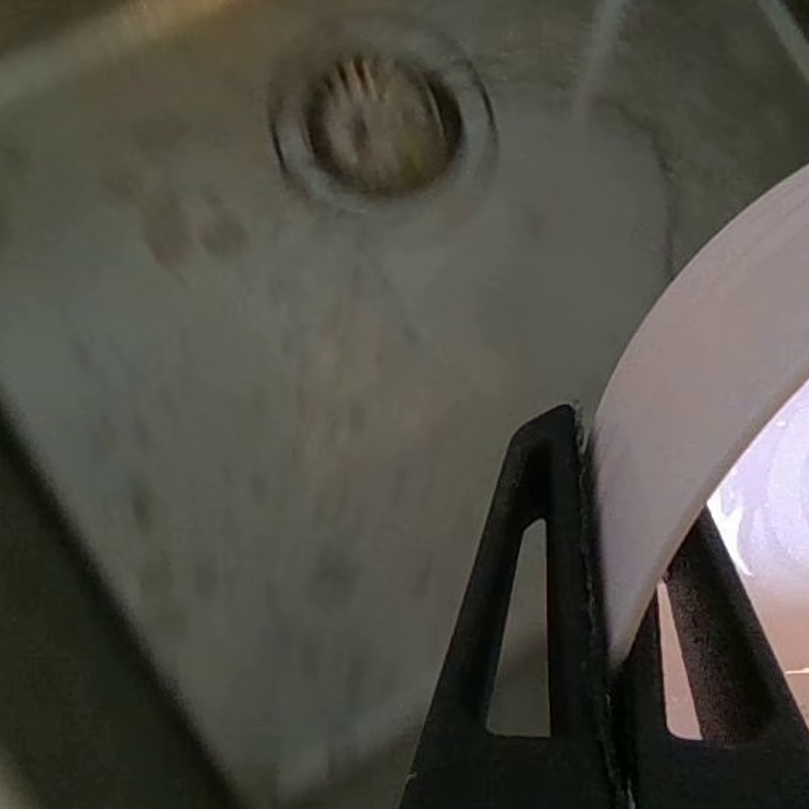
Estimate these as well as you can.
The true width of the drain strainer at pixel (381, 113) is 11.7 cm.
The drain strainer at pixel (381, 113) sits 52.6 cm from the camera.
